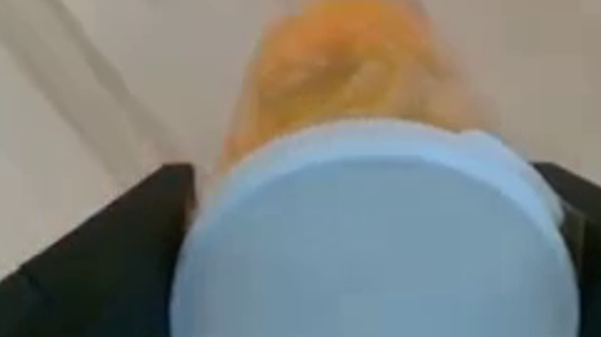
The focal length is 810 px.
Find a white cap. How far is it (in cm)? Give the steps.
Location: (377, 300)
Edge pixels: (173, 302), (577, 302)
Size in pixels = 577 − 173 = 404 px
Physical size ≈ 4.1 cm
Distance from the camera = focal length × physical size / size in pixels = 810 × 4.1 / 404 = 8.2 cm
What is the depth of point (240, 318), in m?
0.08
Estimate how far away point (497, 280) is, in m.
0.08
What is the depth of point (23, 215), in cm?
28.2
